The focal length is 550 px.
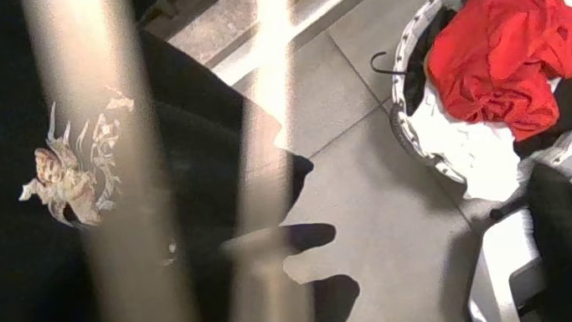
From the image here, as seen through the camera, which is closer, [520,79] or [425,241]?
[520,79]

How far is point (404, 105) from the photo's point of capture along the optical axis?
3.310 feet

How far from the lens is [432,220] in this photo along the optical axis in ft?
4.145

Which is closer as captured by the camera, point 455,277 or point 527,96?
point 527,96

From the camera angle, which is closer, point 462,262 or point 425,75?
point 425,75

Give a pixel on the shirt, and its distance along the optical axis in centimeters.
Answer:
(505, 70), 84.4 centimeters

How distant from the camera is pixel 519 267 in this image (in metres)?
0.982

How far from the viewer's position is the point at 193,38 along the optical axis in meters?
1.143

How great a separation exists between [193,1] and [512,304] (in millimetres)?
841

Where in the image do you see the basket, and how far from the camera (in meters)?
(409, 45), 1.001 meters

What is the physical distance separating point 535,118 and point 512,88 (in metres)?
0.075

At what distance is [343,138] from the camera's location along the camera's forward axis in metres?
1.323

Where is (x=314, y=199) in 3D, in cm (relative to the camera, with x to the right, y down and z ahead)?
(7.0, 9.4, 133.0)

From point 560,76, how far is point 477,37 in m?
0.147

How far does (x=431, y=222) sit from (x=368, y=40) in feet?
1.502

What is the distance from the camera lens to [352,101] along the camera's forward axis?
1.324m

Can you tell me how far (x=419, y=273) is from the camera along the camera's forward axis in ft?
4.144

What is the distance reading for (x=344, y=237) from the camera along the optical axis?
1.304 m

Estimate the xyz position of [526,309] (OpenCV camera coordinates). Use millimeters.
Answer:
(457, 281, 1007)
